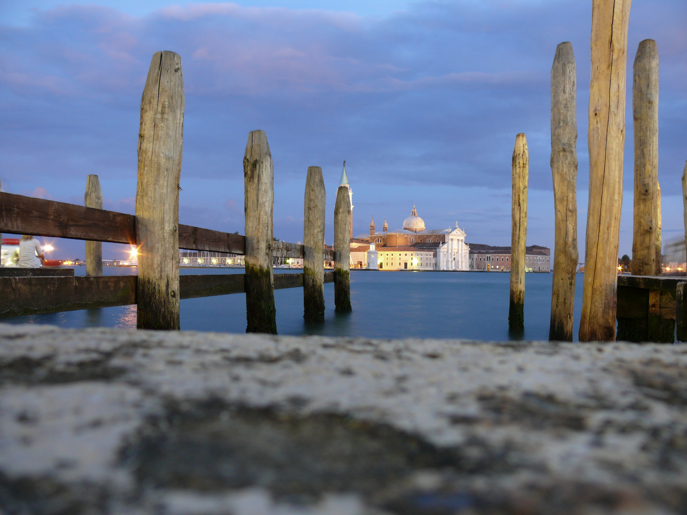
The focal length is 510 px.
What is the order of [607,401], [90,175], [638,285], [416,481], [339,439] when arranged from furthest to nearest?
1. [90,175]
2. [638,285]
3. [607,401]
4. [339,439]
5. [416,481]

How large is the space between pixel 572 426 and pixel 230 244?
4481mm

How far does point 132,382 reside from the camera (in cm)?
47

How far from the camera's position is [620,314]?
5086mm

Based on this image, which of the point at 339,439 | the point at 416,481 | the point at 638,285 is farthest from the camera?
the point at 638,285

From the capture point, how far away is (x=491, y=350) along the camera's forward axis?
2.11ft

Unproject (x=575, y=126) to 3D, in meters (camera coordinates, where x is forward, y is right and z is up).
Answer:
(4.82, 2.19, 1.25)

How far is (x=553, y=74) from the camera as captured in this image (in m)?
4.80

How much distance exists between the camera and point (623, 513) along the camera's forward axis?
0.27 m

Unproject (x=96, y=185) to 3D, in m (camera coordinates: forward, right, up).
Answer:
(7.66, -3.73, 1.08)

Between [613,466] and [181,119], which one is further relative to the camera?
[181,119]

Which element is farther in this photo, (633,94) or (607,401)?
(633,94)

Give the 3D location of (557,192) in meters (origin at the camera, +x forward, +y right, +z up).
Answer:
(4.82, 2.04, 0.61)

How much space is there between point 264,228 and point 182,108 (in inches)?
65.8

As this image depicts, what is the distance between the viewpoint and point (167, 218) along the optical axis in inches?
130

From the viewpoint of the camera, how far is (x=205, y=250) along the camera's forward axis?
414 centimetres

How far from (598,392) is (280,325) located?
7.88 metres

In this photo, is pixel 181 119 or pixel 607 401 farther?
pixel 181 119

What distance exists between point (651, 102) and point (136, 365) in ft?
19.6

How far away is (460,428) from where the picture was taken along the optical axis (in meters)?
0.37

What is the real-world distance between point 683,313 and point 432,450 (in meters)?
2.82

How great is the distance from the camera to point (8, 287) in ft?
8.50

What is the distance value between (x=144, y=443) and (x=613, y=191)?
166 inches
